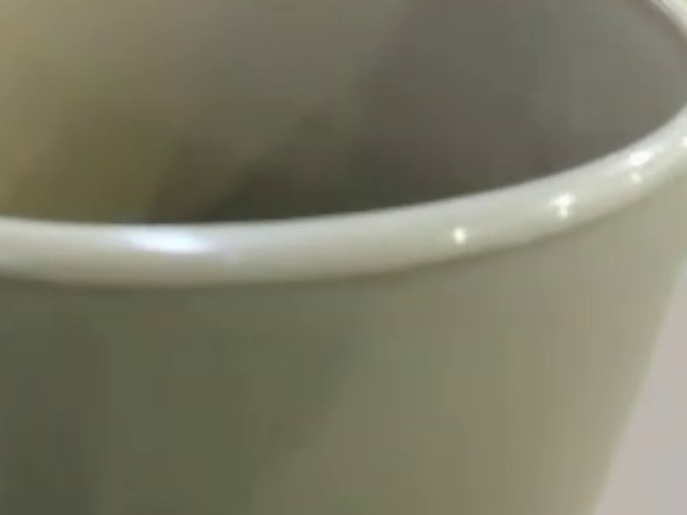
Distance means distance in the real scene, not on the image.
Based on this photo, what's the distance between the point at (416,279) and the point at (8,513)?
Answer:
The Euclidean distance from the point at (416,279) to the point at (8,513) measures 1.5 inches.
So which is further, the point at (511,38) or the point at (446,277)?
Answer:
Ranking the point at (511,38) and the point at (446,277) by depth, the farther comes out as the point at (511,38).
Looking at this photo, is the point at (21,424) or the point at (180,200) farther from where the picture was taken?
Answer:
Depth comparison of the point at (21,424) and the point at (180,200): the farther is the point at (180,200).
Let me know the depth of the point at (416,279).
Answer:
Seen from the camera, the point at (416,279) lies at a depth of 2.2 inches.
